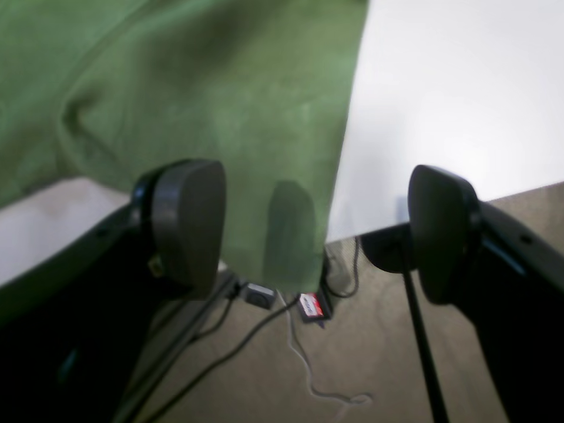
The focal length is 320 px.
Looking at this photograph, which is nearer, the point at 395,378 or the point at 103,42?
the point at 103,42

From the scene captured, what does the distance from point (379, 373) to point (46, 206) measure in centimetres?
104.9

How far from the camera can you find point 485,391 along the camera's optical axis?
92.2 centimetres

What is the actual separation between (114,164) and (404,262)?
2.601 ft

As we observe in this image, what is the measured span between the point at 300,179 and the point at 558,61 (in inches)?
5.86

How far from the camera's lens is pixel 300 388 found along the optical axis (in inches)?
43.93

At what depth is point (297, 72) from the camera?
0.183 m

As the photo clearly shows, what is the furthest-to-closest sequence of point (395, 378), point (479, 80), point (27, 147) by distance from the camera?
point (395, 378)
point (27, 147)
point (479, 80)

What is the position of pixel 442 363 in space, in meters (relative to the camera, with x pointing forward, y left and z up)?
(0.935, -0.489, -0.466)

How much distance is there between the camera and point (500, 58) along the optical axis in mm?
159

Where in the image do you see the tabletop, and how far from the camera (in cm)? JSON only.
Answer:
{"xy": [494, 99], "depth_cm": 16.2}

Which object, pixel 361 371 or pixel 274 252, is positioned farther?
pixel 361 371

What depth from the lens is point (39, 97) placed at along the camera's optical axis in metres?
0.227

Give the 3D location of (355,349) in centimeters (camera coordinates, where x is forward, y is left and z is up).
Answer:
(101.3, -23.7, -44.2)

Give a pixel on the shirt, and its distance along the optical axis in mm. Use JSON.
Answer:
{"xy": [171, 99], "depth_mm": 201}

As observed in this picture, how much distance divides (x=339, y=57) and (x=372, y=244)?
77.3cm

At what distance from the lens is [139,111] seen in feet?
0.674

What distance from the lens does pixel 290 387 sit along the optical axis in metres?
1.127

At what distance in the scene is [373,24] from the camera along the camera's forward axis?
17.2 centimetres
